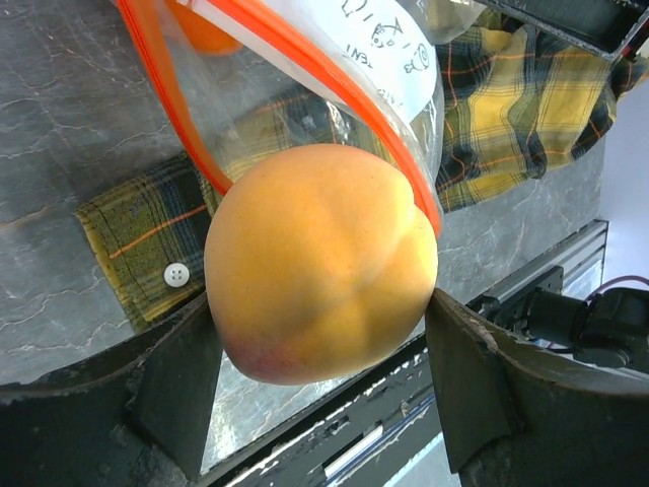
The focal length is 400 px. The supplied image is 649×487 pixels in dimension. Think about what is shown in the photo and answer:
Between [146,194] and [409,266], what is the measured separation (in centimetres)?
13.3

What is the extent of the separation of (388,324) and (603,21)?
19.9 centimetres

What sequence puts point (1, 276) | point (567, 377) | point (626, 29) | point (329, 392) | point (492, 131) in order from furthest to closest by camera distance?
point (492, 131) → point (329, 392) → point (626, 29) → point (1, 276) → point (567, 377)

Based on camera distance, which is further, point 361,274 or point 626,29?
point 626,29

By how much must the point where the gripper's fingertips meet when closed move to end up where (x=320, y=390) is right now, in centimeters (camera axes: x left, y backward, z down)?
(0.5, -15.9, 9.6)

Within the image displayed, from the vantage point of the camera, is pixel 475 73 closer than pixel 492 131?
Yes

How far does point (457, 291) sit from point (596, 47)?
263 millimetres

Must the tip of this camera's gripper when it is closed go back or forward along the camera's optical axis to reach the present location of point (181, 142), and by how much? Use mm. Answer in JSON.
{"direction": "forward", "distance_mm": 59}

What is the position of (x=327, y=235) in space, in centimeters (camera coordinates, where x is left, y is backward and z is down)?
(0.1, -11.0, -0.2)

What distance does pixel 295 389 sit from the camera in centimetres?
29.1

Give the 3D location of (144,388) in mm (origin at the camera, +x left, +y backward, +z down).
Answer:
(38, -80, 30)

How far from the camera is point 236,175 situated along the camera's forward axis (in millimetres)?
227

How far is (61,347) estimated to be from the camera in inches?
7.44

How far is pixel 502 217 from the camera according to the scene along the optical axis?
1.479 feet

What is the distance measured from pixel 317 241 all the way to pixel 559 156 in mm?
437

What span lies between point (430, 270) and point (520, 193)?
1.317 feet

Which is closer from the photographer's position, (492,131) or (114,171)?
(114,171)

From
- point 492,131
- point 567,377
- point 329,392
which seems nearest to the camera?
point 567,377

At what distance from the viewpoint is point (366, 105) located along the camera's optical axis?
0.445ft

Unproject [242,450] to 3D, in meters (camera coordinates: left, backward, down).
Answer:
(0.061, -0.271, 0.144)

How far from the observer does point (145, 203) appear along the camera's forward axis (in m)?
0.187

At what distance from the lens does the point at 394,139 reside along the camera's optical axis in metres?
0.145

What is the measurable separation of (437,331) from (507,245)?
387mm

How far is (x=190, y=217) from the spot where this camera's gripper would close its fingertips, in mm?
97

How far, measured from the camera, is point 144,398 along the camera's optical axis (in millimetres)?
80

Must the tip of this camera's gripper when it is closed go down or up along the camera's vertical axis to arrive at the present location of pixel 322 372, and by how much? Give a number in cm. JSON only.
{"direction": "down", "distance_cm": 2.0}

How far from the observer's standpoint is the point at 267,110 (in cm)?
23.5
